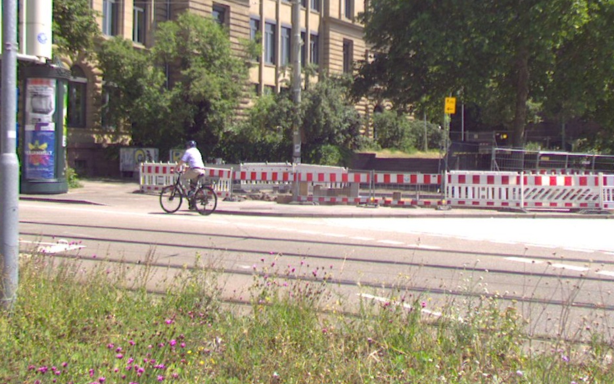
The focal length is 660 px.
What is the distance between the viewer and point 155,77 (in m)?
32.6

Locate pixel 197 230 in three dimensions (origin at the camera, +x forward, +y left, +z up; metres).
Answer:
(13.00, 2.16, -0.73)

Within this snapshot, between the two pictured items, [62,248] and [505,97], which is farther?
[505,97]

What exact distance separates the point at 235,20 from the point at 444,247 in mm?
31980

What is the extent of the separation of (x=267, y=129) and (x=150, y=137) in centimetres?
603

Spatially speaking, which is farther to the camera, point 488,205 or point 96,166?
point 96,166

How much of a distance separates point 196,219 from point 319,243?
5357mm

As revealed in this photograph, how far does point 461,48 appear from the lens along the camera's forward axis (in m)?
29.8

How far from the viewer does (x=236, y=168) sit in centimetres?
2529

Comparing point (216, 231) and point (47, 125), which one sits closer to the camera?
point (216, 231)

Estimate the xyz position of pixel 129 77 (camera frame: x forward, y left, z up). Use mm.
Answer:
(30958, 8501, 5318)

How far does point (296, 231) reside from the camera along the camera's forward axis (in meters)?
13.4

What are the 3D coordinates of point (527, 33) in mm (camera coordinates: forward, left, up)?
(28516, -9686, 6793)

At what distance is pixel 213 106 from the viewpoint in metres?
29.4

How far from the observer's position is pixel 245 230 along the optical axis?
1322 centimetres

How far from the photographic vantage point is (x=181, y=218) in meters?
16.1

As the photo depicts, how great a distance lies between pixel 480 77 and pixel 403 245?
21.8m

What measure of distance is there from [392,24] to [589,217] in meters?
17.4

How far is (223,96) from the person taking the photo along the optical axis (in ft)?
97.6

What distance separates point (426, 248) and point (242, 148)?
19.3 metres

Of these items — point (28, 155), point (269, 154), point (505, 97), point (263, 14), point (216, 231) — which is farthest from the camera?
point (263, 14)

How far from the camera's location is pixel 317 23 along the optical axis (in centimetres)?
4878

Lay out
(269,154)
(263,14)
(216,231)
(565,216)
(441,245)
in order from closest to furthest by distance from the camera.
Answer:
(441,245), (216,231), (565,216), (269,154), (263,14)
